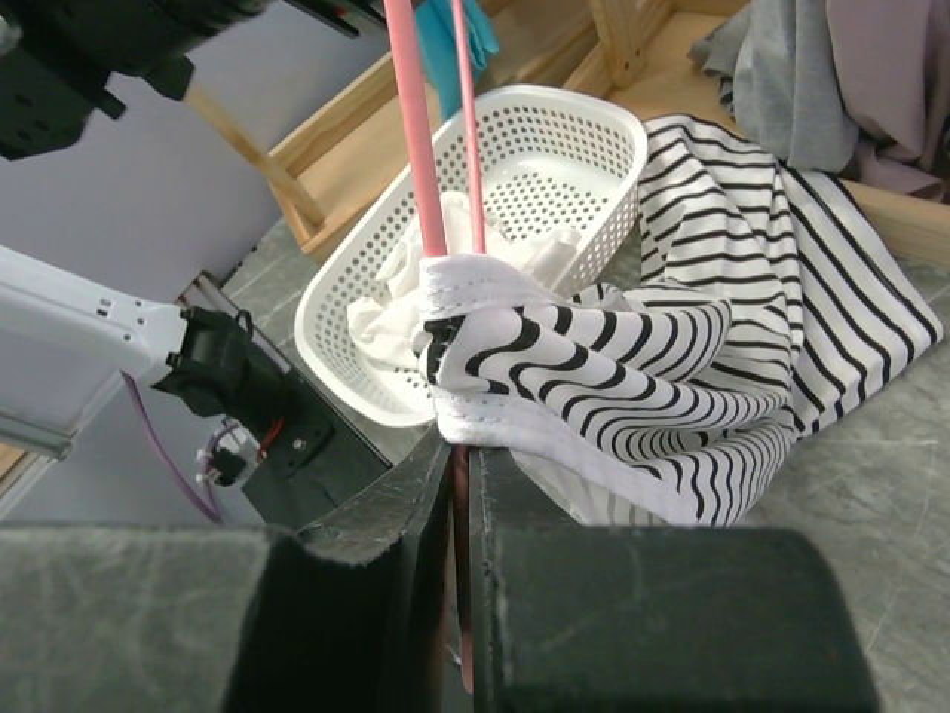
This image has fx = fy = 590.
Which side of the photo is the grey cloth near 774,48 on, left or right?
Right
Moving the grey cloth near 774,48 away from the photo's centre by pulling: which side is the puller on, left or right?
Right
